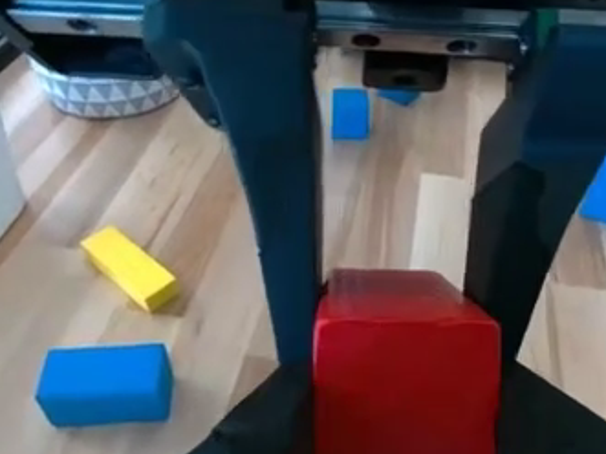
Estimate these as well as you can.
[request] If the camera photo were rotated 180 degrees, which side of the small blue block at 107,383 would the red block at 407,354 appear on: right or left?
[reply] Left.
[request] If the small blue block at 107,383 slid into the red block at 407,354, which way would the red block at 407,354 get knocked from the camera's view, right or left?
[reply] Right.
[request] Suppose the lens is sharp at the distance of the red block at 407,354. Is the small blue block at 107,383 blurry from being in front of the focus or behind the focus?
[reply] Behind the focus.
